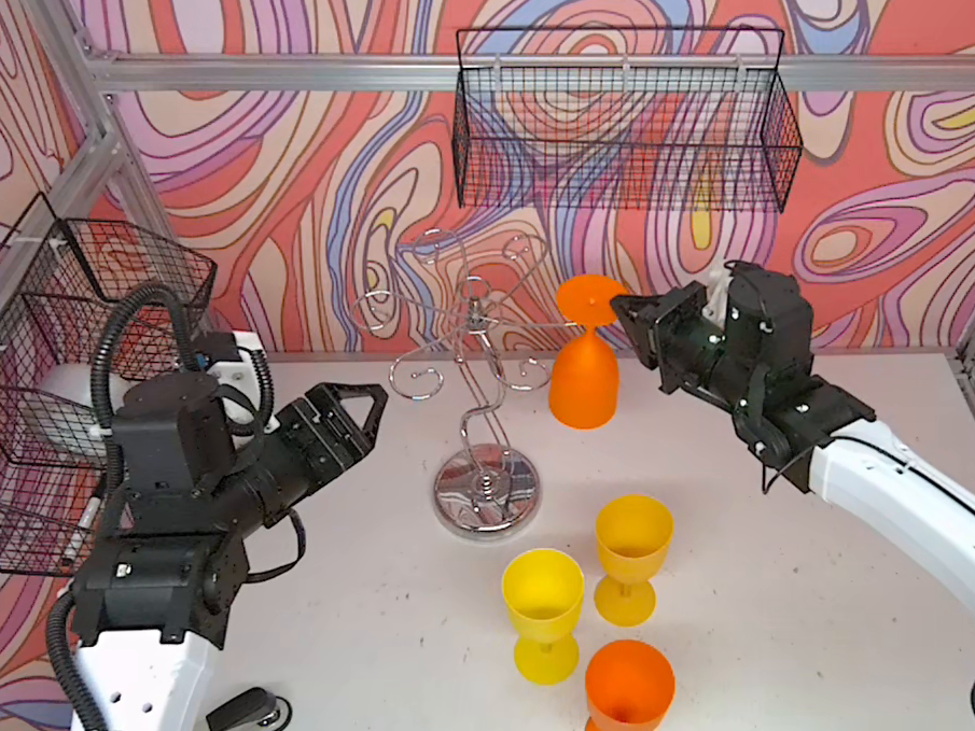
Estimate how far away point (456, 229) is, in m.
1.110
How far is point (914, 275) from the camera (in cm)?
118.3
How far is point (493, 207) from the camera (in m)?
1.092
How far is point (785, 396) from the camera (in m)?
0.664
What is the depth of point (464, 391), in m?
0.944
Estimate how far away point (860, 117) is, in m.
1.004
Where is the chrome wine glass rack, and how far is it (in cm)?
(484, 491), 105.0 cm
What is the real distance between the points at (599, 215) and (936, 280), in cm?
52.4
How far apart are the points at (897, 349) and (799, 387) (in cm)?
72.0
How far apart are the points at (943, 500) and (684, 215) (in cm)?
66.9
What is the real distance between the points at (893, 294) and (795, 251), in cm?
18.3
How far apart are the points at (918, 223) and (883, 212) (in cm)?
6.3
